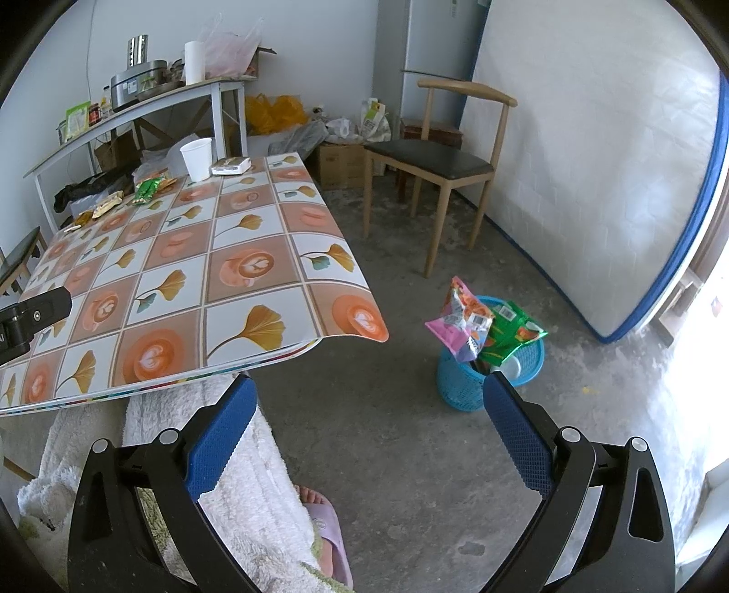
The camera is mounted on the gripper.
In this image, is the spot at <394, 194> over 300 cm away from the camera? no
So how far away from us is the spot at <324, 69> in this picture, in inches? ~62.2 in
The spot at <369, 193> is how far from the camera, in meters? ~1.061 m
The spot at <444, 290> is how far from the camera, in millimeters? ~973 mm
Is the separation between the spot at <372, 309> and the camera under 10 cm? no
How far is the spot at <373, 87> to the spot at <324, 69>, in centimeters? ~41.1 cm
